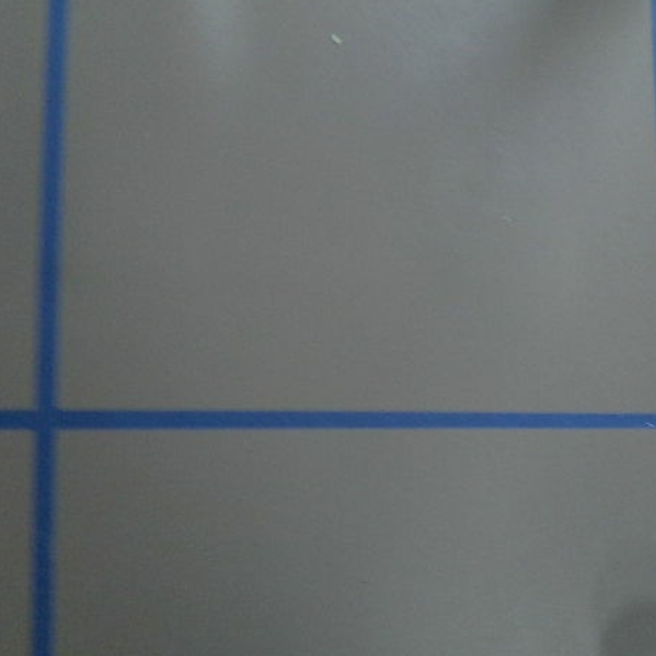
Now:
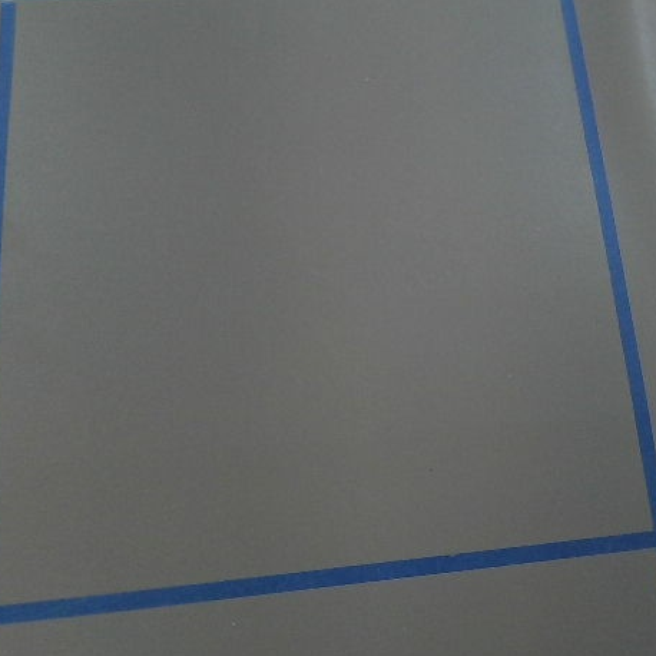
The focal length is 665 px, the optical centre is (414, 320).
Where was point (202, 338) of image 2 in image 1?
out of view
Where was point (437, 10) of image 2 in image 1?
out of view
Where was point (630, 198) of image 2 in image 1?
[107, 7]
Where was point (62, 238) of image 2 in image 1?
out of view
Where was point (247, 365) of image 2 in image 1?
out of view
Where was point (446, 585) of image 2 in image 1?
out of view
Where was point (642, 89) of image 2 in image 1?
out of view
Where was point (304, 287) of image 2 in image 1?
out of view
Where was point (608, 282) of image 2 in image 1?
[45, 103]
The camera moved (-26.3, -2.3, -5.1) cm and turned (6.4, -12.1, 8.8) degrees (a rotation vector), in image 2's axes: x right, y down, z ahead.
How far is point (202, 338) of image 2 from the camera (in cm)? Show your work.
In image 1: out of view, so can't triangulate
Depth by eye ≈ 41.8 cm
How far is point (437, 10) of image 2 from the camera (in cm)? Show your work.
In image 1: out of view, so can't triangulate
Depth by eye ≈ 48.9 cm
